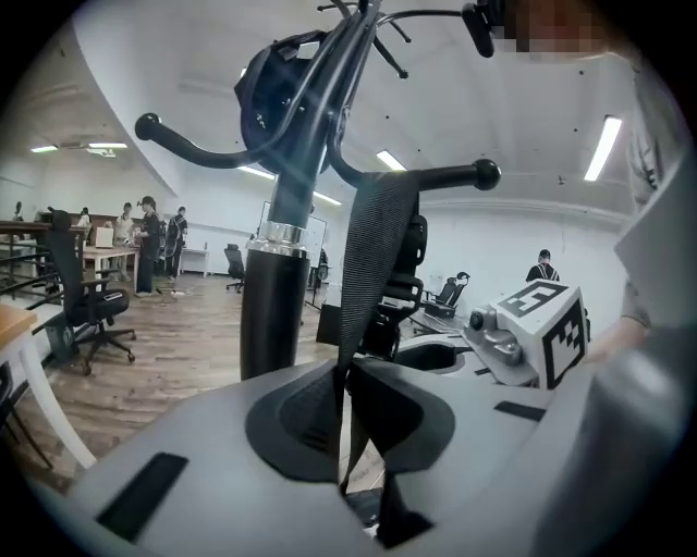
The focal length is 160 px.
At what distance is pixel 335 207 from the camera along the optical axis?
5470 mm

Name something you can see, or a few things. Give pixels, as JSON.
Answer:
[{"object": "flat webbing strap", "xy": [370, 250]}]

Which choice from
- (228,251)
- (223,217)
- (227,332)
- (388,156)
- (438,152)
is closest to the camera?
(227,332)

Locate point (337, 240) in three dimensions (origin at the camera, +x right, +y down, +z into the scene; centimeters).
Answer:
(-31.9, -134.5, 580.4)

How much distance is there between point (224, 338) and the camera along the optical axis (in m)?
1.498

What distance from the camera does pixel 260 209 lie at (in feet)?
15.125

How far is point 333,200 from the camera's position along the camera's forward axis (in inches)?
190.03

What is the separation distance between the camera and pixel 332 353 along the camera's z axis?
1.805 m

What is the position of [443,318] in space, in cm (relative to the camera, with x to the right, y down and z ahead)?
(78.0, 32.0, 117.7)

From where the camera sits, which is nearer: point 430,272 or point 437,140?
point 437,140

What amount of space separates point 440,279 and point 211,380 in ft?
14.171

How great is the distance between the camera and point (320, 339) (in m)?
1.924

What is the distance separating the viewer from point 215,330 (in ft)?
5.230

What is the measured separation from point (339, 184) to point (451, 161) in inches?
123.47

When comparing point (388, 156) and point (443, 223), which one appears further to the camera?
point (443, 223)

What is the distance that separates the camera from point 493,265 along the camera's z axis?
9.054 ft

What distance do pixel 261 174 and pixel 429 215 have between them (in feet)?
14.435

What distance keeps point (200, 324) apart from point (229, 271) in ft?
6.771
